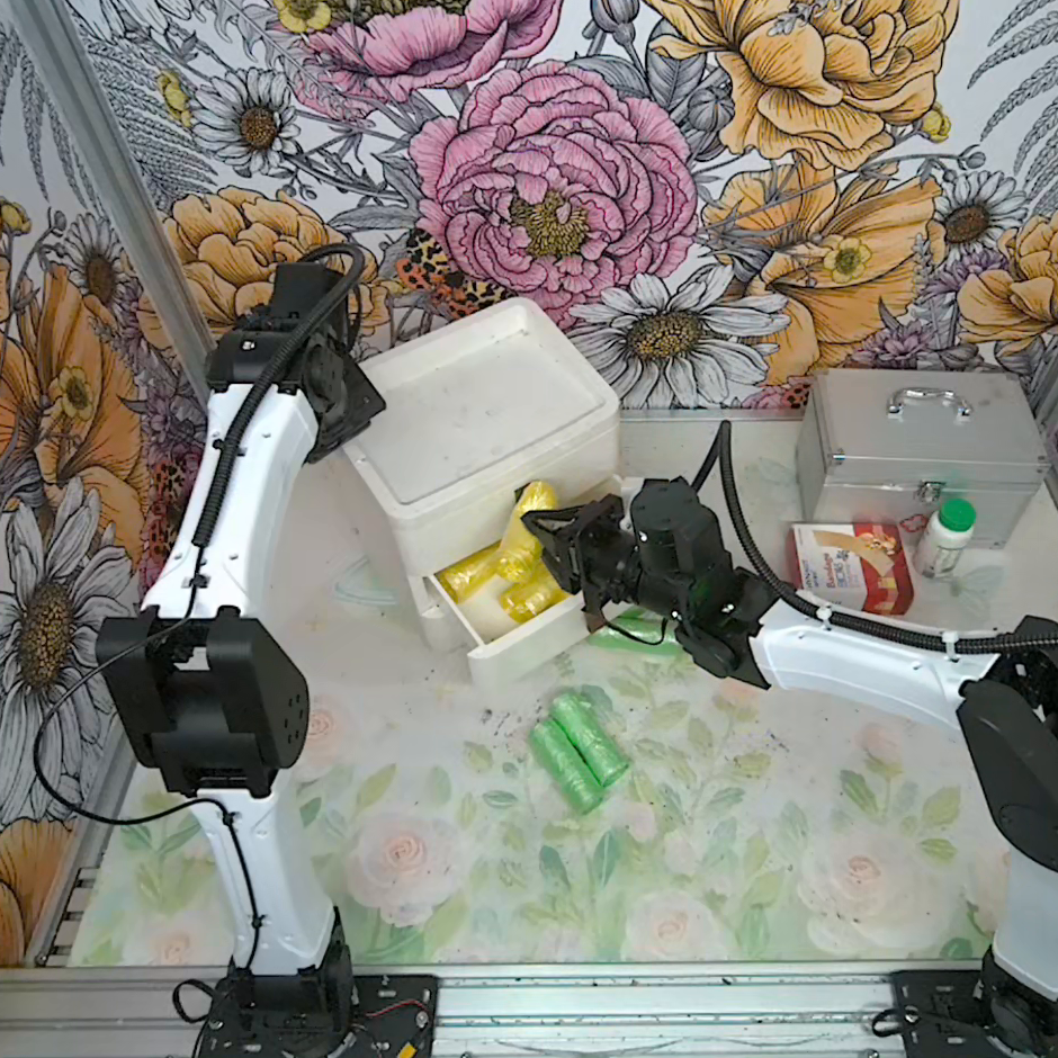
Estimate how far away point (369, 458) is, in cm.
85.1
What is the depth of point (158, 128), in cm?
95.0
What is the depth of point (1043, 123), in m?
0.951
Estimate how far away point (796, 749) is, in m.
0.923
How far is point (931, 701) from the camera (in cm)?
53.6
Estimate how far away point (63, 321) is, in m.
0.901
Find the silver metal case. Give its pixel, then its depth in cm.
(869, 458), 100.2 cm
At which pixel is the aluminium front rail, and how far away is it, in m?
(782, 1027), 0.767 m
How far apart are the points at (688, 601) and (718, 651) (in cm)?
4.5
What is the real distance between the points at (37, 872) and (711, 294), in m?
0.990
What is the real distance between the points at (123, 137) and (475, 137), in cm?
39.1
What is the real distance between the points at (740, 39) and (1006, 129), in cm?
32.3
